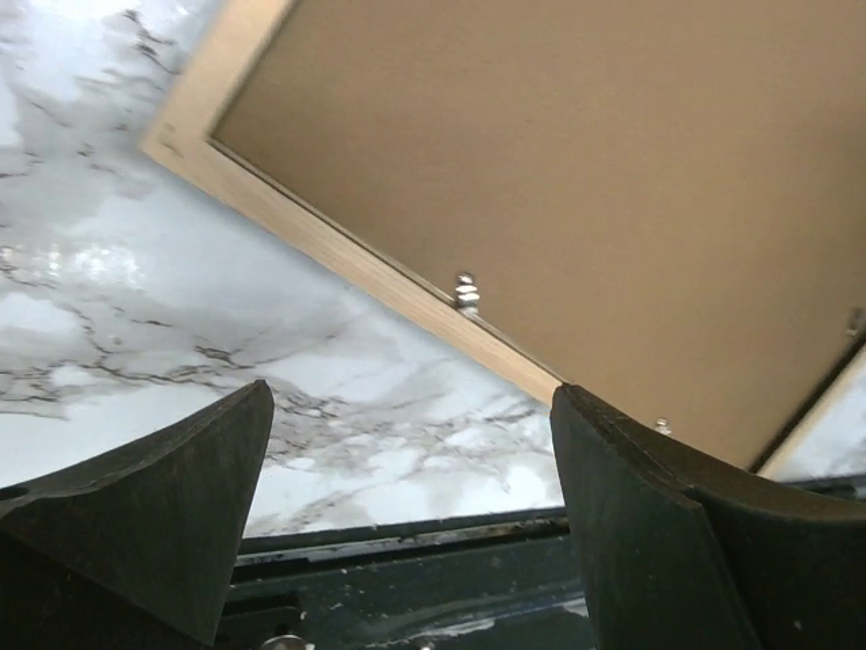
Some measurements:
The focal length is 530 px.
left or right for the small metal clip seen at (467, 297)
right
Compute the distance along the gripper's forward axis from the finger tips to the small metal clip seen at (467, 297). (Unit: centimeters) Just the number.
8.4
